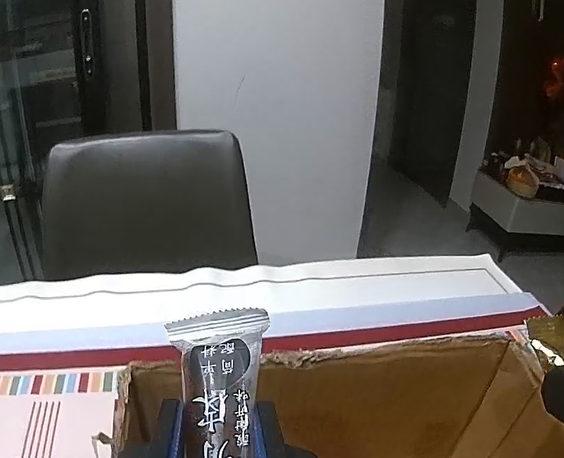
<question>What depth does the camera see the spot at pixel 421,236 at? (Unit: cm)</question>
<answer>Around 233.8 cm</answer>
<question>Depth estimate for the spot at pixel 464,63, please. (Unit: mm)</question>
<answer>Around 2425 mm</answer>
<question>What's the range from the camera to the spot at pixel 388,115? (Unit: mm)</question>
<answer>Around 3391 mm</answer>
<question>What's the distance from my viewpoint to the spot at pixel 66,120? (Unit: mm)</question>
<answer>Around 1192 mm</answer>
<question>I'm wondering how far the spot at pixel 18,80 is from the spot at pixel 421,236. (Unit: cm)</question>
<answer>Around 205.1 cm</answer>
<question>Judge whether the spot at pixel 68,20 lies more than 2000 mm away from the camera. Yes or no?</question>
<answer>No</answer>
